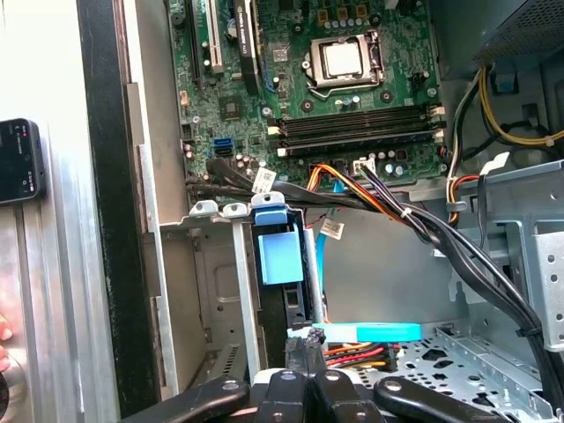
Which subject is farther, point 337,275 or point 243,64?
point 337,275

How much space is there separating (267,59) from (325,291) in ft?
0.75

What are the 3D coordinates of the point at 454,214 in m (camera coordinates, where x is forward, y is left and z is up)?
(0.296, -0.147, 0.001)

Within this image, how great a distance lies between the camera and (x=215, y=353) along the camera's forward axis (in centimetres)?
31.9

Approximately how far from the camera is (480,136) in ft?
1.09

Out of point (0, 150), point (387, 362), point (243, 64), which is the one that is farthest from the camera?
point (0, 150)

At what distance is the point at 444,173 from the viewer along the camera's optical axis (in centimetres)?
32.6

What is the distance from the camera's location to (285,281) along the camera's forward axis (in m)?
0.18

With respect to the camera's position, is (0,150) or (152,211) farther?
(0,150)

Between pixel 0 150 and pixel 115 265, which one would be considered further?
pixel 0 150

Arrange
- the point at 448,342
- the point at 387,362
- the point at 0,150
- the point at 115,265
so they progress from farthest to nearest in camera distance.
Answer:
the point at 0,150
the point at 448,342
the point at 387,362
the point at 115,265

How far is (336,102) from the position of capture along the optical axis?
32.6cm

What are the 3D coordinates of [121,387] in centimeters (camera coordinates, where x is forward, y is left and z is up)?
(16.2, 7.6, -8.1)

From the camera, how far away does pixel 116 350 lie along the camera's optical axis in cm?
16.3

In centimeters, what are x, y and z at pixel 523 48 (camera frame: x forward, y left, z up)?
(28.7, -20.1, 13.9)

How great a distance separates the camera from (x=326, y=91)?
326 mm

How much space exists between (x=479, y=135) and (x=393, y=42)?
0.398 ft

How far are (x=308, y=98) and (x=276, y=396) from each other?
0.28 metres

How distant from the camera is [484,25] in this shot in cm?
26.2

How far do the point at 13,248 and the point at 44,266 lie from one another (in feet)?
0.12

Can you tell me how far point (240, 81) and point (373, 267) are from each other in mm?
219

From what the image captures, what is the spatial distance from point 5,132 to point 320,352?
14.21 inches

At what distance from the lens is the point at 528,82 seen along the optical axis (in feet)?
1.11
